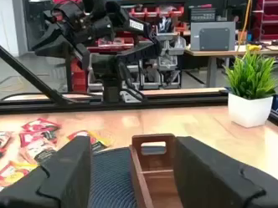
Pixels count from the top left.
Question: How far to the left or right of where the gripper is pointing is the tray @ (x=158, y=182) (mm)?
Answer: right by 61

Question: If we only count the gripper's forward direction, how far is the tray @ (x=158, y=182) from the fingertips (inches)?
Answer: 8.1

